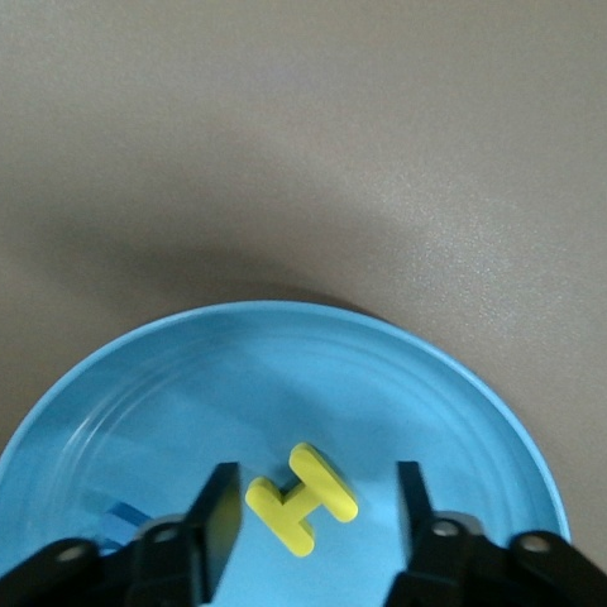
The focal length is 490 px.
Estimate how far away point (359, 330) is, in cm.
15.5
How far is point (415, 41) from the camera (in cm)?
16.2
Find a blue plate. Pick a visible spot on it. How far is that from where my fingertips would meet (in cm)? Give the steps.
Where the fingertips would meet: pixel (318, 483), depth ≈ 16.4 cm
Blue plate: pixel (230, 382), depth ≈ 17.1 cm
Ahead = object depth - fingertip depth = 17.1 - 16.4 = 0.7 cm
Right of the fingertips ≈ -3.1 cm
Down from the fingertips ≈ -3.3 cm
Distance = √(ahead² + right² + down²) = √(0.7² + (-3.1)² + (-3.3)²) = 4.6 cm
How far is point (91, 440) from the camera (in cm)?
16.9
